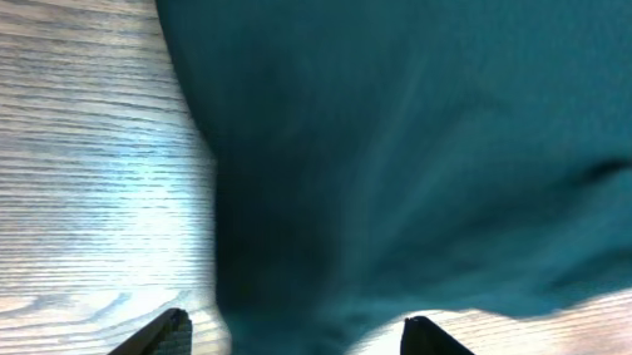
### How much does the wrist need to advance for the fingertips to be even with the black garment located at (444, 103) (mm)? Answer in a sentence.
The remaining forward travel before the fingers are even with the black garment located at (444, 103) is 104 mm.

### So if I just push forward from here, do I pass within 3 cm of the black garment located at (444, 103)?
No.

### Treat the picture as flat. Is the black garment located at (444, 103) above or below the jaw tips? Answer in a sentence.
The black garment located at (444, 103) appears above the jaw tips in the picture.

